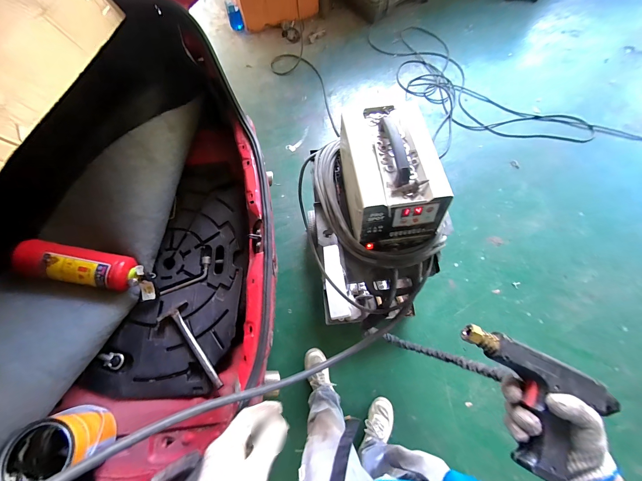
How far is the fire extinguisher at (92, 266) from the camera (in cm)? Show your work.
Opposite edges: (11, 253), (153, 284)
Real size ≈ 44.9 cm
Size in pixels = √((153 − 11)² + (284 − 253)²) = 145 px
Focal length ≈ 270 px
Distance from the camera = focal length × real size / size in pixels = 270 × 44.9 / 145 = 83.6 cm
